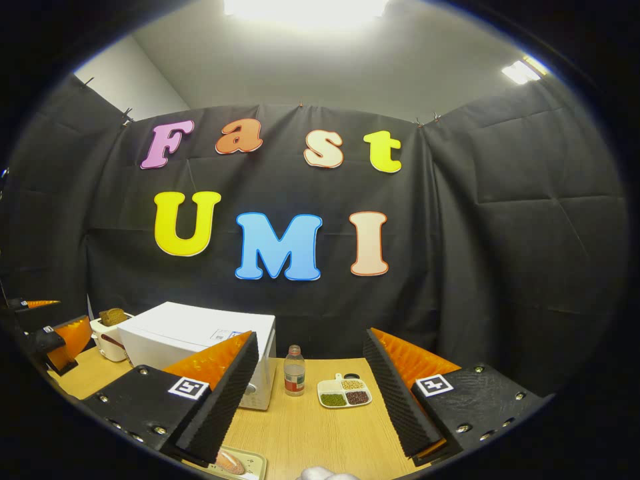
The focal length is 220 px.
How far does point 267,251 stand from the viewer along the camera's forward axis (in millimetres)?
810

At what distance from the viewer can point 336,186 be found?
0.892 m

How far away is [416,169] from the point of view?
96.2 centimetres

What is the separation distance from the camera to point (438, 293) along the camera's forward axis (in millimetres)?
797

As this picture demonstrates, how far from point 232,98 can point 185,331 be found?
5.474 ft

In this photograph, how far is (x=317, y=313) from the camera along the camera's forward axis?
0.793 m

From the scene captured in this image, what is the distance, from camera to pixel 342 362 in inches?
26.54

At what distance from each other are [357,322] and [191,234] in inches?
31.69

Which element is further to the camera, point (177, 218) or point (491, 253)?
point (177, 218)

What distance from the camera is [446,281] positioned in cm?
75.7

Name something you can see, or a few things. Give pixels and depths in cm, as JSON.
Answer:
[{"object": "microwave", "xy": [181, 336], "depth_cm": 38.6}, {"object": "small bottle", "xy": [295, 371], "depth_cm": 45.8}]

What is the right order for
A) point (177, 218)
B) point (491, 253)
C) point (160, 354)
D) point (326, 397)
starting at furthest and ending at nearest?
point (177, 218), point (491, 253), point (326, 397), point (160, 354)

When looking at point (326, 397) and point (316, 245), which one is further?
point (316, 245)

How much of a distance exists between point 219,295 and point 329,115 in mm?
1129

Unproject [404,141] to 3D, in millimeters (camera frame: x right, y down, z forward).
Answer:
(474, -620, 1005)

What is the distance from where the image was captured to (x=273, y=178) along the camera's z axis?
2.817 feet

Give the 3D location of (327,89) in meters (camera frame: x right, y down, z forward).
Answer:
(0.072, -1.293, 1.225)

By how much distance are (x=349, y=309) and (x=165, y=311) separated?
0.679 meters
